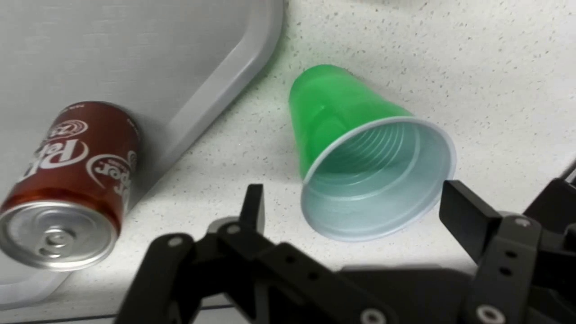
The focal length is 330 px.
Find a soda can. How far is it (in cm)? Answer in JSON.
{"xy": [74, 175], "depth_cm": 17.3}
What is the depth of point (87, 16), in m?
0.20
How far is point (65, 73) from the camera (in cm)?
22.1
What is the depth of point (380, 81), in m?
0.28
